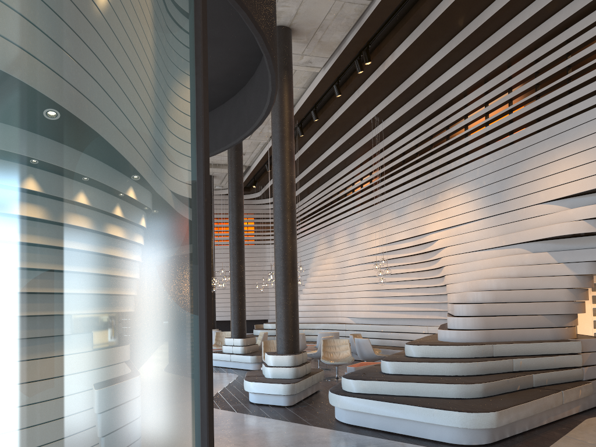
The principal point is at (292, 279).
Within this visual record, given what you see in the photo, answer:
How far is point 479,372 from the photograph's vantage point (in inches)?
249

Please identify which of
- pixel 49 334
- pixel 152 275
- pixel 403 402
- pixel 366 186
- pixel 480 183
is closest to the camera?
pixel 49 334

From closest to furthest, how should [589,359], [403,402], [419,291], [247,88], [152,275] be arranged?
1. [152,275]
2. [247,88]
3. [403,402]
4. [589,359]
5. [419,291]

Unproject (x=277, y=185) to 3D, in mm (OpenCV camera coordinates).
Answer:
(-236, -1491, 8222)

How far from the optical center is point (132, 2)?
47.3 inches

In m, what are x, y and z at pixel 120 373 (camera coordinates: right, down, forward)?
(-0.38, 0.21, 1.13)

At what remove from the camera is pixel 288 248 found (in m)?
8.15

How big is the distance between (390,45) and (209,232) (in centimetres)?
877

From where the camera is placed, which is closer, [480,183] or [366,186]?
[480,183]

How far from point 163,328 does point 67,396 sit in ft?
0.88

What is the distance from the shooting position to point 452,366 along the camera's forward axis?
632 centimetres

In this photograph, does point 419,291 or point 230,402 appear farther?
point 419,291

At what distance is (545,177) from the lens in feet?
24.3

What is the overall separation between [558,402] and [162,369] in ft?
20.1

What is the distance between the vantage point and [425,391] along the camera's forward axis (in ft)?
19.5

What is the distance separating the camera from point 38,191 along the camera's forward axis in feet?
3.33

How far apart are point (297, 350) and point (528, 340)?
132 inches

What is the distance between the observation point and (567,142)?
7031mm

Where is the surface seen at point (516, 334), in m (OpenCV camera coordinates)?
(3.08, 0.77, 7.04)

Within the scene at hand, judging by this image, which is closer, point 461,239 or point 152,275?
point 152,275

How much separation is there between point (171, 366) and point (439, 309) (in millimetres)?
10817

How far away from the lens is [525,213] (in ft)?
25.6

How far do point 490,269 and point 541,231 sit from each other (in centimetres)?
99
